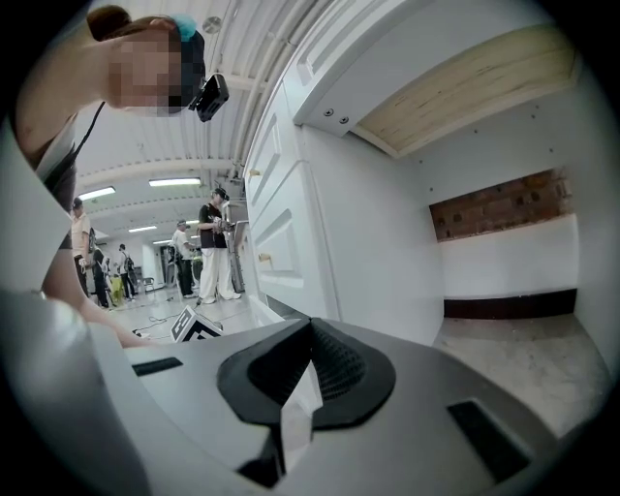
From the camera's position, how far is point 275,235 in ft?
0.923

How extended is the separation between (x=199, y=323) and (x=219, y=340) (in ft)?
0.598

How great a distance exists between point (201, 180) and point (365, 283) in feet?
13.892

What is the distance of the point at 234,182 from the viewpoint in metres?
3.461

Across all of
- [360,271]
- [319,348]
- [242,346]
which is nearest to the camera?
[242,346]

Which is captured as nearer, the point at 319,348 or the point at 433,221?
the point at 319,348

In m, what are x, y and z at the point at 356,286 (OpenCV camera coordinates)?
(0.060, 0.051, 0.182)

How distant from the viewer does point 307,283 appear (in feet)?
0.645

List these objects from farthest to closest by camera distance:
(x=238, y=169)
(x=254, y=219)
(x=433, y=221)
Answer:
1. (x=238, y=169)
2. (x=433, y=221)
3. (x=254, y=219)

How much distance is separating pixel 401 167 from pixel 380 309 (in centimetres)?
40.8

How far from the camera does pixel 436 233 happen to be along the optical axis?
50.2cm

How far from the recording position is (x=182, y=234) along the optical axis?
94.88 inches

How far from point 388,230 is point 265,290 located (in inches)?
14.28

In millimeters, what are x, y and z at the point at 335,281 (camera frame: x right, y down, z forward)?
(29, 40, 167)

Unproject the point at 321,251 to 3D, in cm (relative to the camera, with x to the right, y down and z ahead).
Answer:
(1.2, 0.5, 16.9)

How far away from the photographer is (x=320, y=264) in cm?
16.8

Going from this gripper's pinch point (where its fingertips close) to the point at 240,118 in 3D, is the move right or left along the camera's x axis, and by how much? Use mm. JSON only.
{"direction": "left", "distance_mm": 1246}

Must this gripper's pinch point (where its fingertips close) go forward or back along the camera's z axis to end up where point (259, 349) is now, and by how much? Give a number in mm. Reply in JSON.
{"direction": "back", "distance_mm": 45}

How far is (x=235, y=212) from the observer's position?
2460 millimetres

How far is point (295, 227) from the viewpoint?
0.204 m

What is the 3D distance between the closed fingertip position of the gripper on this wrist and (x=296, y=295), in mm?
134

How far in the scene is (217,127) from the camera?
1994 millimetres

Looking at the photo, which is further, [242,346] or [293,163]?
[293,163]

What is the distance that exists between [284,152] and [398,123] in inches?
9.56

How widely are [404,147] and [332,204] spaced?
307 mm

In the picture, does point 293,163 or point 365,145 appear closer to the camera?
point 293,163

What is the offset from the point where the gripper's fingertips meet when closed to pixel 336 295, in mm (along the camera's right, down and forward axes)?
(37, 5, 60)
